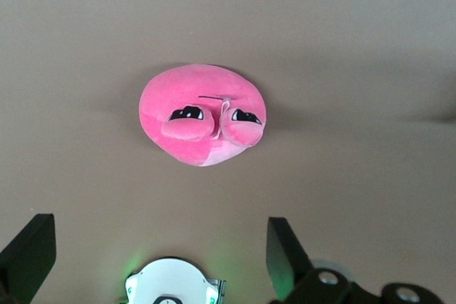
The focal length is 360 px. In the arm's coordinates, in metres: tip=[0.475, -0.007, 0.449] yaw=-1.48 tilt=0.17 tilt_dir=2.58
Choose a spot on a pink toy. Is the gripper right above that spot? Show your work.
Pink toy: pixel (202, 112)
Spot straight below the gripper: (200, 98)
Gap right in the picture ≈ 0.005 m
Gap up in the picture ≈ -0.011 m
Picture right, in the arm's axes = (cos(yaw), sin(yaw)) = (cos(-1.48), sin(-1.48)) = (0.091, -0.996)
Picture up, in the arm's axes = (-sin(yaw), cos(yaw)) = (0.996, 0.091)
Move = gap right · picture right + gap up · picture up = 0.005 · (0.091, -0.996) + (-0.011) · (0.996, 0.091) = (-0.011, -0.006) m
Goal = tip + move = (0.475, -0.007) + (-0.011, -0.006) = (0.464, -0.013) m
Length of the move = √((-0.011)² + (-0.006)²) = 0.013 m
Lined up (within 0.02 m)? 0.013 < 0.02, so yes
